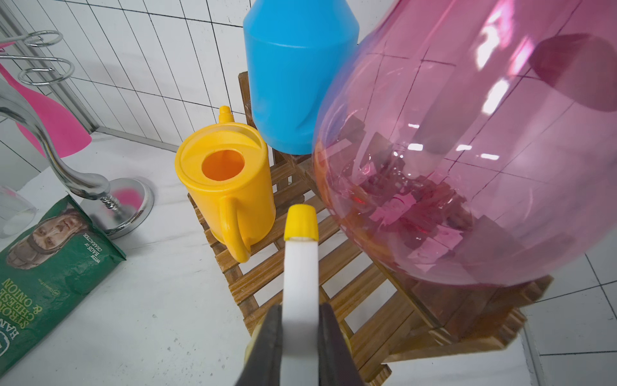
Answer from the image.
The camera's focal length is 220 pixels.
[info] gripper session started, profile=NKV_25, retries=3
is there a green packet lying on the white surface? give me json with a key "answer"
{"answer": "yes"}

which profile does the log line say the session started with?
the log line gives the profile as NKV_25.

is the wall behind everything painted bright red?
no, the wall is covered in white tiles.

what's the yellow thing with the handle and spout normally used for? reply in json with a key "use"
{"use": "watering plants"}

Could you tell me how far apart the blue sprayer at pixel (293, 84) and point (159, 118) really are in cm? Tell me briefly.
Best guess: 58.5 cm.

How far does point (154, 247) lie from the point of view of this shot in cm? Answer in a sentence.
It's about 44.6 cm away.

Which one is closer to the lens, point (462, 306) or point (159, 118), in this image? Tell me briefly.
Point (462, 306), it seems.

What's the difference between how far the blue sprayer at pixel (293, 84) is and how far point (289, 245) is from the camera in cm? Tell me briefly.
About 7.0 cm.

